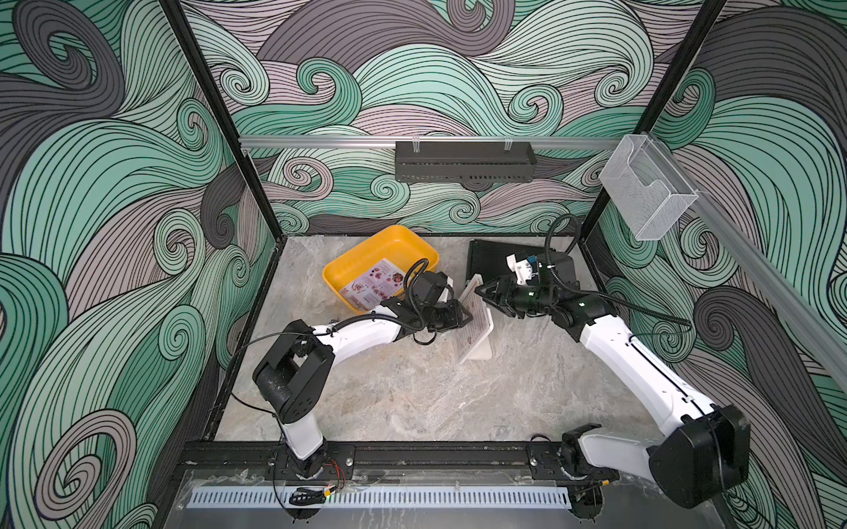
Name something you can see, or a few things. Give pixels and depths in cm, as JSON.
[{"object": "white slotted cable duct", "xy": [237, 499], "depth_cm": 70.6}, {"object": "black base mounting rail", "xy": [370, 458], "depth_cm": 76.5}]
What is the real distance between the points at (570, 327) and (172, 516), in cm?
90.9
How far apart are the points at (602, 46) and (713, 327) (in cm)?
71.7
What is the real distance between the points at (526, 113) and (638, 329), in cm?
73.1
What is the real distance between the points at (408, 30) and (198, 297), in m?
0.847
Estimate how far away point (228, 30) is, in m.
0.766
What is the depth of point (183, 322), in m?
0.781
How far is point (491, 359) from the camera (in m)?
0.909
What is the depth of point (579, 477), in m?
0.715
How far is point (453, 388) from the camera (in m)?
0.864
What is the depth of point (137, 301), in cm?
65.2
